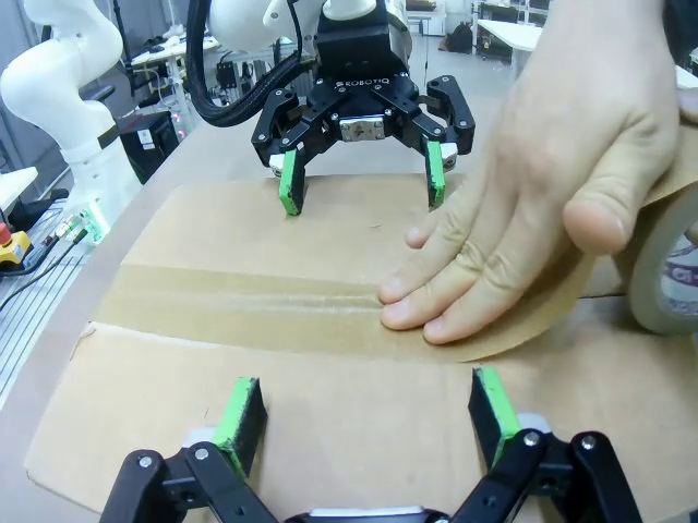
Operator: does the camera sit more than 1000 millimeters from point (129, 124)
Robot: yes
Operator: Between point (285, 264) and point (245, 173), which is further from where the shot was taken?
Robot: point (245, 173)
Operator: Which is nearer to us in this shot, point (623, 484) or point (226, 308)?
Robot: point (623, 484)
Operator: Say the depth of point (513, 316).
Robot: 175 millimeters
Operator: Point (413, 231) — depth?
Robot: 226 millimeters
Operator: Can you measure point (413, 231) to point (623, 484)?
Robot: 178 millimeters
